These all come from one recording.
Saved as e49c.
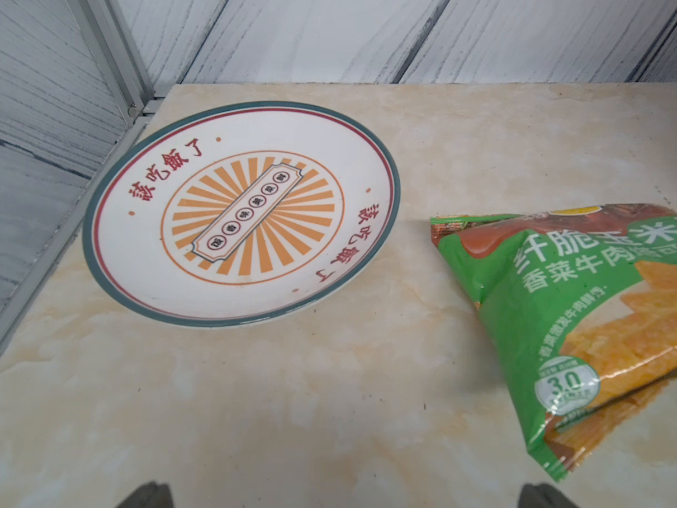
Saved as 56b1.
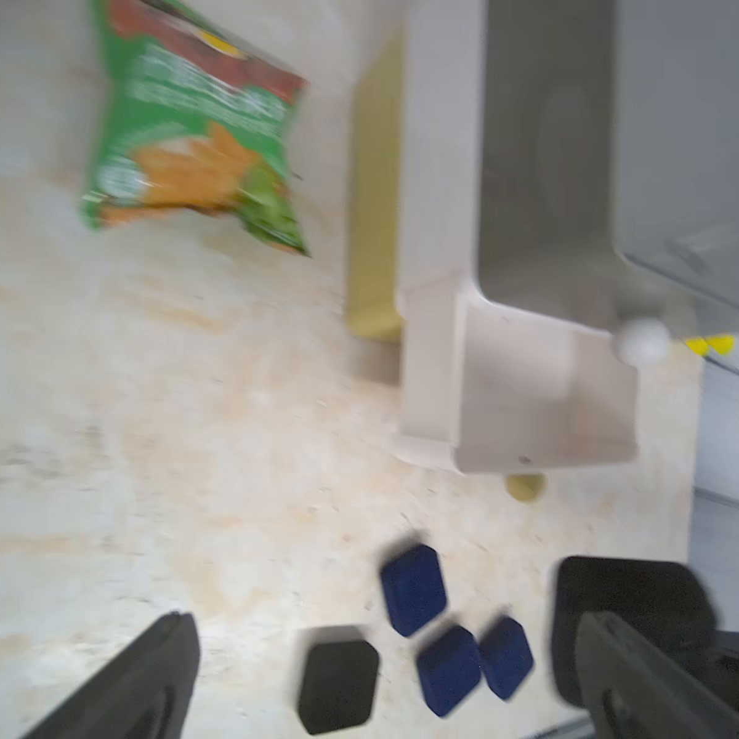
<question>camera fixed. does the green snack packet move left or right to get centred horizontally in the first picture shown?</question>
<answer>left</answer>
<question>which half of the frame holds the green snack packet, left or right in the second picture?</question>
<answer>left</answer>
